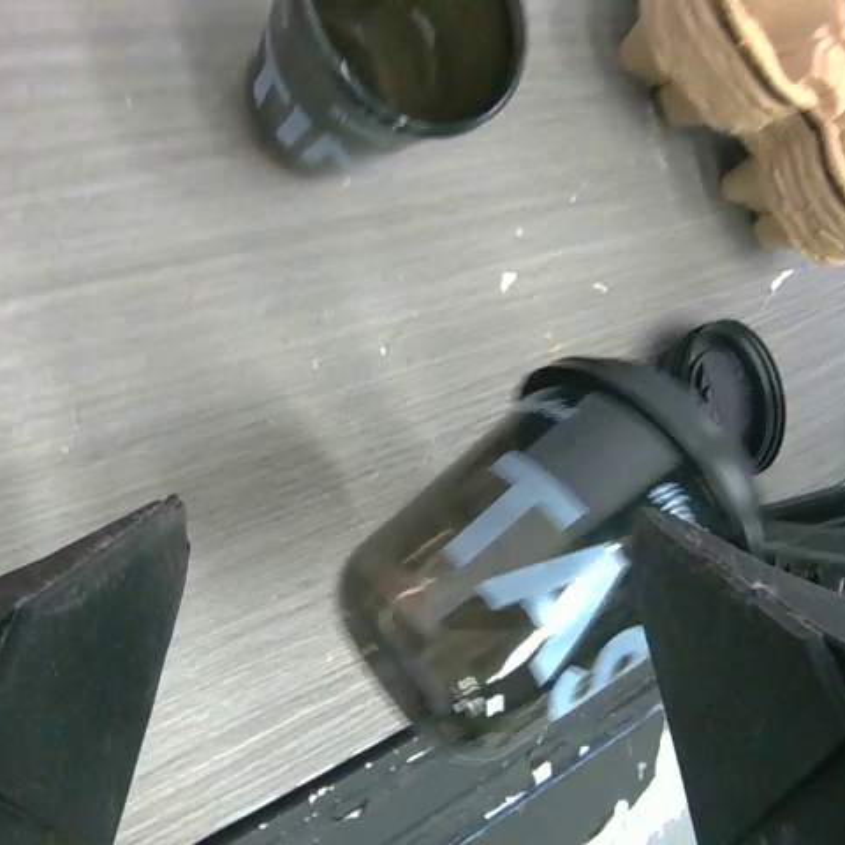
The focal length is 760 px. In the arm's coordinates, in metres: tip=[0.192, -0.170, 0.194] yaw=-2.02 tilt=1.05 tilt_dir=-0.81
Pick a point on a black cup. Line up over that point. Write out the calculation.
Black cup: pixel (433, 88)
Where the gripper would land: (176, 499)
Offset right in the image ≈ 0.080 m
Offset up in the image ≈ 0.163 m
Image right, in the arm's axes = (cos(yaw), sin(yaw)) = (cos(-2.02), sin(-2.02)) = (-0.434, -0.901)
Image up, in the arm's axes = (-sin(yaw), cos(yaw)) = (0.901, -0.434)
Move = offset right · image right + offset up · image up = 0.080 · (-0.434, -0.901) + 0.163 · (0.901, -0.434) = (0.112, -0.143) m
New position = tip + move = (0.192, -0.170) + (0.112, -0.143) = (0.304, -0.313) m
Distance to move = √(0.112² + (-0.143)²) = 0.182 m
Already lined up (within 0.02 m)? 0.182 ≥ 0.02, so no
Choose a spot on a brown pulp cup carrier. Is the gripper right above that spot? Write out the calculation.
Brown pulp cup carrier: pixel (749, 60)
Where the gripper would land: (176, 499)
Offset right in the image ≈ 0.249 m
Offset up in the image ≈ 0.214 m
Image right, in the arm's axes = (cos(yaw), sin(yaw)) = (cos(-2.02), sin(-2.02)) = (-0.434, -0.901)
Image up, in the arm's axes = (-sin(yaw), cos(yaw)) = (0.901, -0.434)
Move = offset right · image right + offset up · image up = 0.249 · (-0.434, -0.901) + 0.214 · (0.901, -0.434) = (0.085, -0.317) m
New position = tip + move = (0.192, -0.170) + (0.085, -0.317) = (0.277, -0.487) m
Distance to move = √(0.085² + (-0.317)²) = 0.328 m
Lined up (within 0.02 m)? 0.328 ≥ 0.02, so no
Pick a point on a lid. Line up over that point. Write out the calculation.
Lid: pixel (719, 360)
Where the gripper would land: (176, 499)
Offset right in the image ≈ 0.311 m
Offset up in the image ≈ 0.080 m
Image right, in the arm's axes = (cos(yaw), sin(yaw)) = (cos(-2.02), sin(-2.02)) = (-0.434, -0.901)
Image up, in the arm's axes = (-sin(yaw), cos(yaw)) = (0.901, -0.434)
Move = offset right · image right + offset up · image up = 0.311 · (-0.434, -0.901) + 0.080 · (0.901, -0.434) = (-0.063, -0.315) m
New position = tip + move = (0.192, -0.170) + (-0.063, -0.315) = (0.129, -0.485) m
Distance to move = √((-0.063)² + (-0.315)²) = 0.321 m
Already lined up (within 0.02 m)? 0.321 ≥ 0.02, so no
